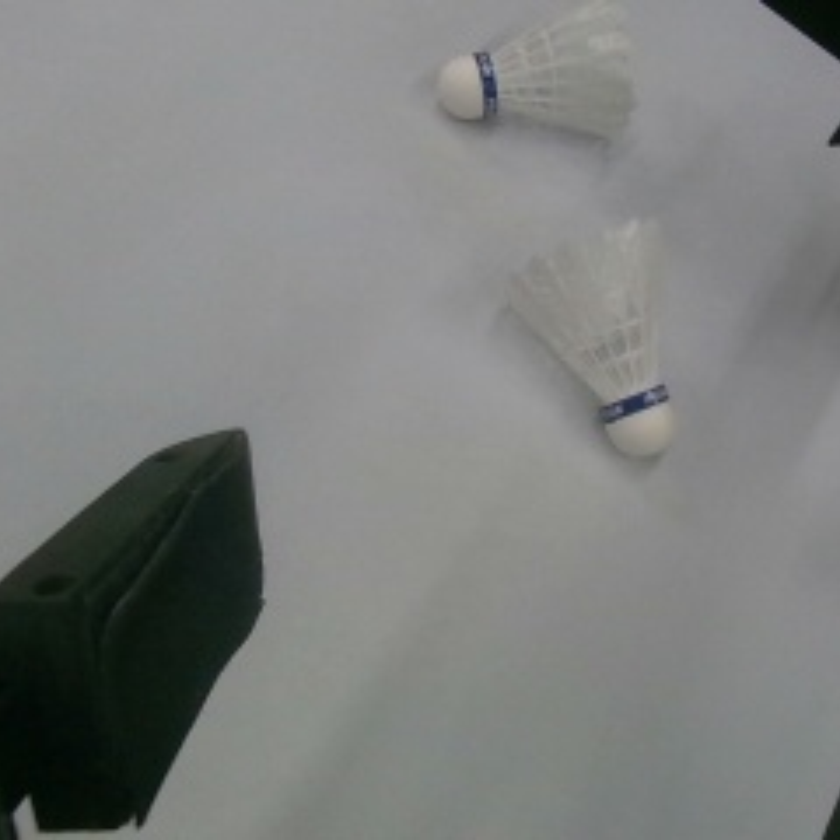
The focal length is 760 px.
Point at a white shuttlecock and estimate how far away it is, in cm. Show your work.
Pixel: (547, 78)
Edges: (442, 70), (628, 70)
Span in pixels = 628 − 442 = 186 px
Real span ≈ 7.7 cm
Distance from the camera = focal length × real span / span in pixels = 760 × 7.7 / 186 = 31.5 cm
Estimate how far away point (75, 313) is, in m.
0.249
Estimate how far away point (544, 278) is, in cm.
26.2
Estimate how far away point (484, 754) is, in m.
0.230
